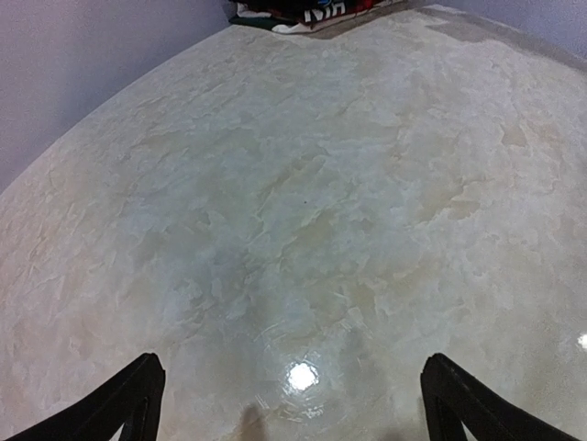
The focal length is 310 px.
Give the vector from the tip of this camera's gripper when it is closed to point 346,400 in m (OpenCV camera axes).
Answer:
(0.029, 0.045, 0.052)

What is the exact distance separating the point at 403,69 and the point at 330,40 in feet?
0.420

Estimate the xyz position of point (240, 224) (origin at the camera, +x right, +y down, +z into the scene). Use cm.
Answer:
(-3.7, 0.7, 22.5)

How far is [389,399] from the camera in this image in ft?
0.459

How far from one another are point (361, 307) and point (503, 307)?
89 mm

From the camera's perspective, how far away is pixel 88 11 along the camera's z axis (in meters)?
0.339

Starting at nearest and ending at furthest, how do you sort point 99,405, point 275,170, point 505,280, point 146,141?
point 99,405
point 505,280
point 275,170
point 146,141

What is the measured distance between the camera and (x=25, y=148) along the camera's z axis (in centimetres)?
37.2

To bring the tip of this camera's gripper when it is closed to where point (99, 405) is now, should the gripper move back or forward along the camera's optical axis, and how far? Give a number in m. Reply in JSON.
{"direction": "back", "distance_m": 0.035}

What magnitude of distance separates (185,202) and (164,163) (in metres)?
0.067

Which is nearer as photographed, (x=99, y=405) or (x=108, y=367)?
(x=99, y=405)

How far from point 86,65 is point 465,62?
0.549m

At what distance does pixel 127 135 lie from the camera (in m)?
0.337

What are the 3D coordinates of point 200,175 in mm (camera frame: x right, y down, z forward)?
(-80, -35, 266)

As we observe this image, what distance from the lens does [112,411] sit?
0.061 meters

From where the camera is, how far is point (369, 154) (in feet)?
0.801

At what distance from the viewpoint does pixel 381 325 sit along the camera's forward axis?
0.165m

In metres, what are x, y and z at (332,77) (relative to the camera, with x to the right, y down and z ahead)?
(0.046, -0.154, 0.326)

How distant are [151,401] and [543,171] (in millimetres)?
301

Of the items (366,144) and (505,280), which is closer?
(505,280)

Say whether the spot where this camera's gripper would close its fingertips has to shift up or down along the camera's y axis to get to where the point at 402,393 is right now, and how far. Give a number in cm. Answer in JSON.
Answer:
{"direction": "down", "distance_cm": 4.2}

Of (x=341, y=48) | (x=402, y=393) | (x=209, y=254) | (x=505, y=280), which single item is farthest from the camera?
(x=341, y=48)

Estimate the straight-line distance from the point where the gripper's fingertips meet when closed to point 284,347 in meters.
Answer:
0.079

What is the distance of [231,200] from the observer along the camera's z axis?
241 millimetres

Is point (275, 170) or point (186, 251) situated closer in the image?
point (186, 251)

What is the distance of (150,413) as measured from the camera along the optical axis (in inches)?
3.16

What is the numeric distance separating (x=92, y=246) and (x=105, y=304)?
0.066 meters
